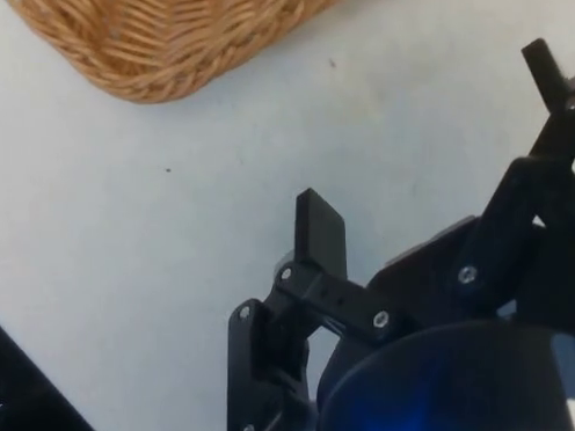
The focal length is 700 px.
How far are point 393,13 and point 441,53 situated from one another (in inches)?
1.19

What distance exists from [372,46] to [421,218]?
0.102m

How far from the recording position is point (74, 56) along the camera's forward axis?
11.80 inches

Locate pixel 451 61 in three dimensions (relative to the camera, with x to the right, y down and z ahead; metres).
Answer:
(0.079, -0.074, 0.339)

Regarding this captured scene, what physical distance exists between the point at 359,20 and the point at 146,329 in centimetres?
25.1

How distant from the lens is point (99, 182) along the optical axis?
0.410m

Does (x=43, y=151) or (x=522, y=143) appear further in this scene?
(x=43, y=151)

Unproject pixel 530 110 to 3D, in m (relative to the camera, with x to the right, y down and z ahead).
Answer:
(0.119, -0.052, 0.346)

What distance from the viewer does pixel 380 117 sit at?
36.0 centimetres

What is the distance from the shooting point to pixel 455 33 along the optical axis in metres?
0.331

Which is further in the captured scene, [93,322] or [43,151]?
[93,322]

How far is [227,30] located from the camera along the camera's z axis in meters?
0.290

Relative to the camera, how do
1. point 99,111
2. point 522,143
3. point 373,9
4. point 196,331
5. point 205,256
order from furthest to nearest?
point 196,331 → point 205,256 → point 99,111 → point 522,143 → point 373,9

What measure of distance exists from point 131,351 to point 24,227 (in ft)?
0.365

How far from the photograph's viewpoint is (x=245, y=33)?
282 mm

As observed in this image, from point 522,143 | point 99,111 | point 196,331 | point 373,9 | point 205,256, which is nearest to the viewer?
point 373,9

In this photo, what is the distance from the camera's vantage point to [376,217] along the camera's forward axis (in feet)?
1.292

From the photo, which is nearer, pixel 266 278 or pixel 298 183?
pixel 298 183

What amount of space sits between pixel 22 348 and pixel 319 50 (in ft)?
1.003

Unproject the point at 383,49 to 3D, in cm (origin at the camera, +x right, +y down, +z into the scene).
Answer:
(4.6, -8.0, 34.1)

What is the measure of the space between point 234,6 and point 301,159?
105mm

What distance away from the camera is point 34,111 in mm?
390

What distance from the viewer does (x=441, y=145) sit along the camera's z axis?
36.4cm
